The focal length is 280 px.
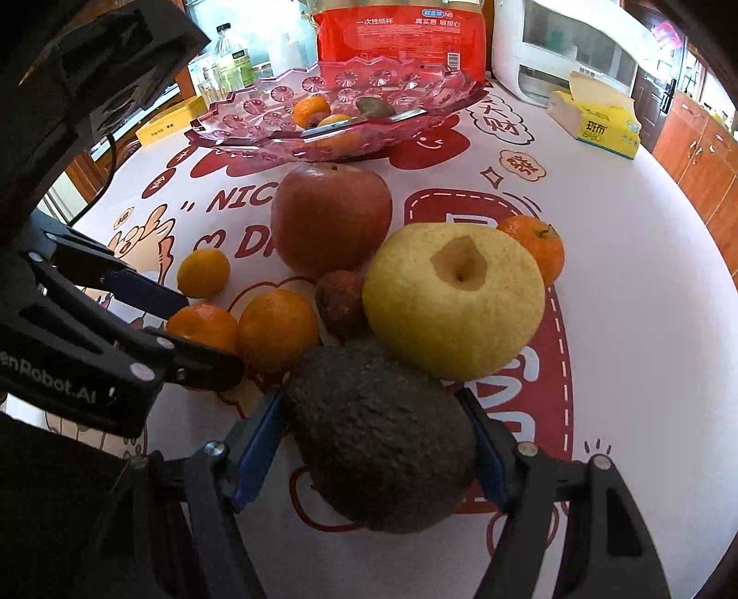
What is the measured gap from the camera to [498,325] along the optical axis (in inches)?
3.37

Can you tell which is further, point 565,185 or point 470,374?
point 565,185

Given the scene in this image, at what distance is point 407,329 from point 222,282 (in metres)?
0.126

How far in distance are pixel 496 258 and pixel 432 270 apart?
23mm

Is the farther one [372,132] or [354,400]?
[372,132]

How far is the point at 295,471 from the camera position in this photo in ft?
0.375

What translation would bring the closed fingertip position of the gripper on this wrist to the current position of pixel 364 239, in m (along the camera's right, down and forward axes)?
(-0.004, -0.074, 0.002)

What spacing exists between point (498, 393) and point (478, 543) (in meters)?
0.075

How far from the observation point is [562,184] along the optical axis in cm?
20.1

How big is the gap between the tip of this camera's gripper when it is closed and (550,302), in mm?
118

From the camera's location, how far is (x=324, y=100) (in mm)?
237

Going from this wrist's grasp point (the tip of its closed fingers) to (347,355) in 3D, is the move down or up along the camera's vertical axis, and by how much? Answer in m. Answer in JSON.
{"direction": "up", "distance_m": 0.023}

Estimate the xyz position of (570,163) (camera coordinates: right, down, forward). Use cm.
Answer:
(22.4, -17.2, 22.1)

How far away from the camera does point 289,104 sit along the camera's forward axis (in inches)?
10.31

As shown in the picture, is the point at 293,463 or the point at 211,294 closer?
the point at 293,463

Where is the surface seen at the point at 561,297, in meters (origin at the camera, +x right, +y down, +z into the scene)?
(0.119, -0.013, 0.146)

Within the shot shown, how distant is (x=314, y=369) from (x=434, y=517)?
0.214 feet

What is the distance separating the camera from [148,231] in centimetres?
21.6

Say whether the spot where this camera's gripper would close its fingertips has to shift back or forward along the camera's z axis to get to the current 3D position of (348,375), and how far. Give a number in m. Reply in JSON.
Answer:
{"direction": "back", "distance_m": 0.040}

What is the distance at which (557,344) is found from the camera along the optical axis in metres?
0.133

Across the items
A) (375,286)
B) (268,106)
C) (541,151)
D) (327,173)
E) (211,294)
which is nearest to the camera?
(375,286)

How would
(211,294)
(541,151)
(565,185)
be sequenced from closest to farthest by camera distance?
(211,294) < (565,185) < (541,151)

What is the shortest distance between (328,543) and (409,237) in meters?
0.137

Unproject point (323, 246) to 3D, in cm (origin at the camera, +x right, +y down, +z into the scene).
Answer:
(-2.2, -3.4, 12.9)

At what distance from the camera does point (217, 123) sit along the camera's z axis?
0.199 metres

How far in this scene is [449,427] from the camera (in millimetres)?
78

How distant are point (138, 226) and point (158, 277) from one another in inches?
4.79
